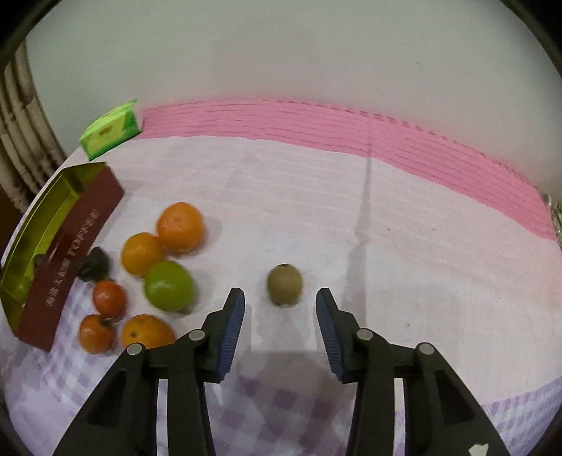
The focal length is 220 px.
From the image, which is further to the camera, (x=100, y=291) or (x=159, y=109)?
(x=159, y=109)

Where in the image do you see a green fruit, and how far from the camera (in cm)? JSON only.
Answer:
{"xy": [168, 285], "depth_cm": 12.2}

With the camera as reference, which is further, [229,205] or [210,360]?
[229,205]

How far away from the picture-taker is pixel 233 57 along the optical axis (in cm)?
28.3

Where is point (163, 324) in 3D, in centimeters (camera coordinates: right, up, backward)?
(-7.5, -5.6, -11.9)

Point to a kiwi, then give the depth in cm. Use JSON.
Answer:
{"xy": [285, 284], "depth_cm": 13.0}

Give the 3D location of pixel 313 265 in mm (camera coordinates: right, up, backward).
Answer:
(25, -20, -158)

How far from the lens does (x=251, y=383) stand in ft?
0.371

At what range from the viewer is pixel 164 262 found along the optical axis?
0.132m

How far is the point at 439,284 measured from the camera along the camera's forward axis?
0.140 m

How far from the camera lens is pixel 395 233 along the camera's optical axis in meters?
0.169

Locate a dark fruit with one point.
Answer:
[92, 264]

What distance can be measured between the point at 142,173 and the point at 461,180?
438 mm

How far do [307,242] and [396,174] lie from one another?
14.3 cm

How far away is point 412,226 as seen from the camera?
0.174 metres

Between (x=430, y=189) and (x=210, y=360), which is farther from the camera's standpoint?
(x=430, y=189)

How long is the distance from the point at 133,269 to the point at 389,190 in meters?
0.245

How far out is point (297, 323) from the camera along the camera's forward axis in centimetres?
13.5

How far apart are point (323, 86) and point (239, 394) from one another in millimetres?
413

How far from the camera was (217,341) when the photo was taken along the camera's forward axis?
0.076 meters
